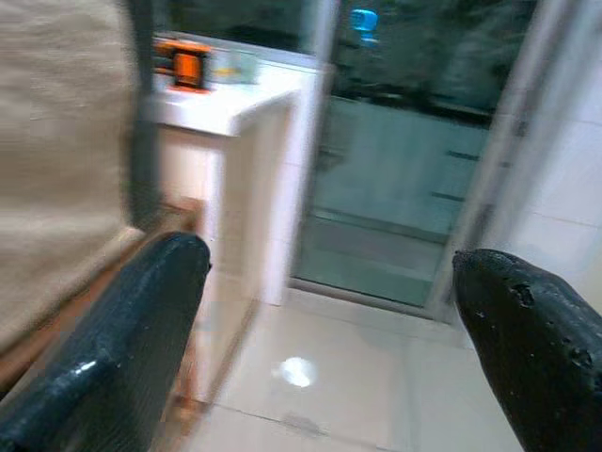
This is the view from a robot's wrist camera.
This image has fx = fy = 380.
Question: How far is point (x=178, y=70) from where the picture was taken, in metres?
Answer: Approximately 0.773 metres.

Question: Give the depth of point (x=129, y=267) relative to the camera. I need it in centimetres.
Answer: Around 7.3 centimetres.

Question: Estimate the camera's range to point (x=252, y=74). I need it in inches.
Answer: It's 40.6 inches away.

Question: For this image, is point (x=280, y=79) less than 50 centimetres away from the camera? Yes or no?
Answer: No.

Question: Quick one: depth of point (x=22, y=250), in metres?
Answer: Estimated at 0.338 metres.

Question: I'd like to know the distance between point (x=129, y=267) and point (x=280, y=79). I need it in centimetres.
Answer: The distance is about 113.3 centimetres.

